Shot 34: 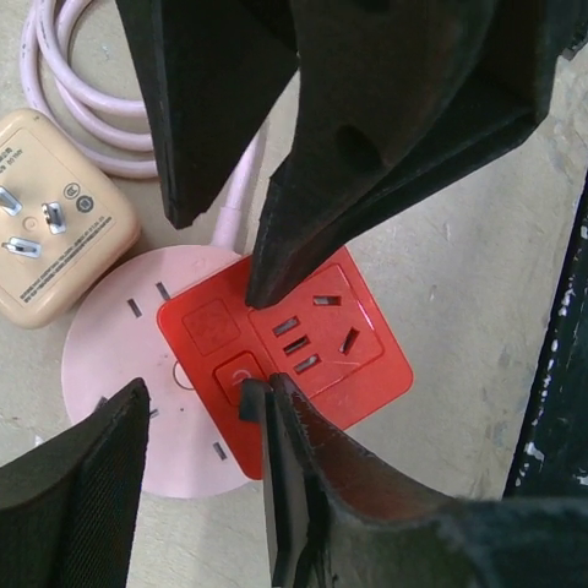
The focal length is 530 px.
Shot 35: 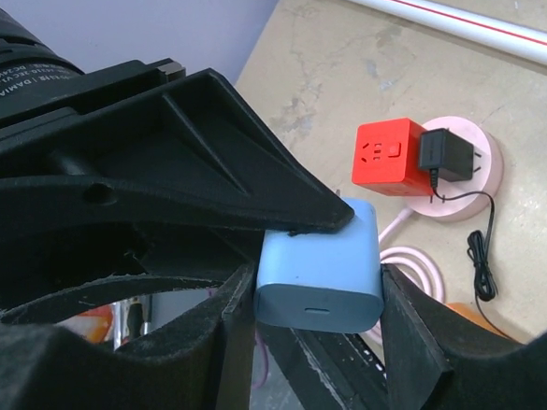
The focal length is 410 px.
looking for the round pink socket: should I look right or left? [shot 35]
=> Right.
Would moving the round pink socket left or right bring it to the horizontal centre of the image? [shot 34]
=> Right.
